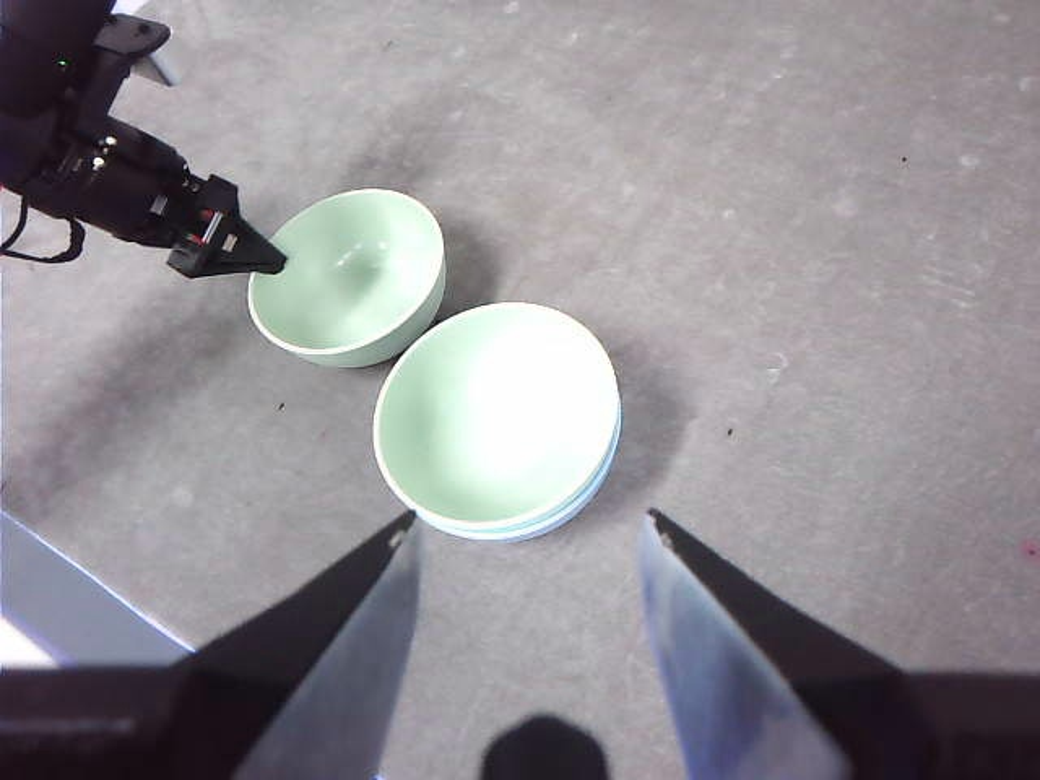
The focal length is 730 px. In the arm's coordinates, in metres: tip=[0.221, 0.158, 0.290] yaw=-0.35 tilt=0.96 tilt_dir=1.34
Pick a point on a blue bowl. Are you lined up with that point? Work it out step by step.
Blue bowl: pixel (603, 470)
Going straight down, the gripper lands at: (619, 747)
Offset right in the image ≈ 0.002 m
Offset up in the image ≈ 0.122 m
Image right, in the arm's axes = (cos(yaw), sin(yaw)) = (cos(-0.35), sin(-0.35)) = (0.939, -0.343)
Image up, in the arm's axes = (-sin(yaw), cos(yaw)) = (0.343, 0.939)
Move = offset right · image right + offset up · image up = 0.002 · (0.939, -0.343) + 0.122 · (0.343, 0.939) = (0.044, 0.114) m
Goal = tip + move = (0.221, 0.158) + (0.044, 0.114) = (0.265, 0.272) m
Length of the move = √(0.044² + 0.114²) = 0.122 m
Lined up (within 0.02 m)? 0.122 ≥ 0.02, so no
